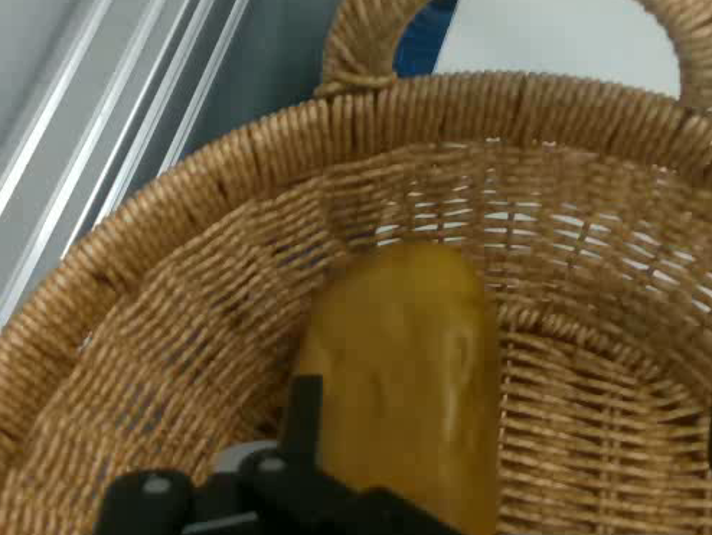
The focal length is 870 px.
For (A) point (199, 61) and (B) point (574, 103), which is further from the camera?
(A) point (199, 61)

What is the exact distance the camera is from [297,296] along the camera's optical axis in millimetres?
268

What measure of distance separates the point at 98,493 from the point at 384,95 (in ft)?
0.44

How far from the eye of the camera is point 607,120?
0.22 m

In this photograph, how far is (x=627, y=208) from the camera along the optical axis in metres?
0.24

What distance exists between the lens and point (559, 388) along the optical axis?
0.851 feet

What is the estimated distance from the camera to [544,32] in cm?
33.8

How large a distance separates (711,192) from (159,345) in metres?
0.16

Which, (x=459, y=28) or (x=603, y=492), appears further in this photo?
(x=459, y=28)

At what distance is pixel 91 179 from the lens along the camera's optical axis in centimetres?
39.3

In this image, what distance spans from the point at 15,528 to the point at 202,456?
5.6 centimetres

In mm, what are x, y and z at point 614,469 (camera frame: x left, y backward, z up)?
(-73, -249, -57)

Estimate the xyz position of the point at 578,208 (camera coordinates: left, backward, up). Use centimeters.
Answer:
(-6.3, -24.6, 1.7)

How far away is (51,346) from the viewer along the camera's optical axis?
0.23 metres

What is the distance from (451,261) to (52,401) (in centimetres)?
11.2

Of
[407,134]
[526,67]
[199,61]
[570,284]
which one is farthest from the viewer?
[199,61]

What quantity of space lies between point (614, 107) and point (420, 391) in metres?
0.09

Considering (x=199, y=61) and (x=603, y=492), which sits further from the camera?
(x=199, y=61)

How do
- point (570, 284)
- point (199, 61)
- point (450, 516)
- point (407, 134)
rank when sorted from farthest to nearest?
1. point (199, 61)
2. point (570, 284)
3. point (407, 134)
4. point (450, 516)

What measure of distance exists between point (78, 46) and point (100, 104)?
37 millimetres

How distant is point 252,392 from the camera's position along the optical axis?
272 millimetres

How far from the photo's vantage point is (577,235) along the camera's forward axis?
252mm

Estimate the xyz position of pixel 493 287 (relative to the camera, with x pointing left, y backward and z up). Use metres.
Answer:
(-0.043, -0.269, -0.006)
